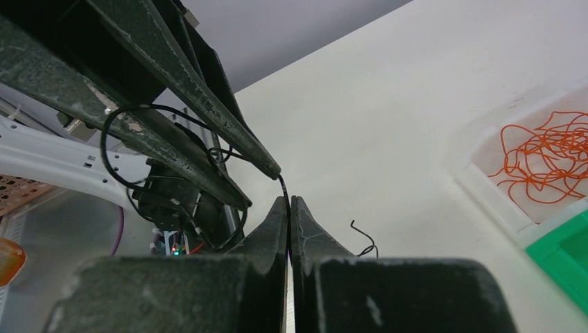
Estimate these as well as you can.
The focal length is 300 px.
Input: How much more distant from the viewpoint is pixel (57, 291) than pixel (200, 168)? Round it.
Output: Close to 44 centimetres.
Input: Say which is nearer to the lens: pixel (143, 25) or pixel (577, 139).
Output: Should be pixel (143, 25).
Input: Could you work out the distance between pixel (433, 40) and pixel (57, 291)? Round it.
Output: ~83 centimetres
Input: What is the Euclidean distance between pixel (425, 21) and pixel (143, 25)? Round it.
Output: Best guess: 63 centimetres.
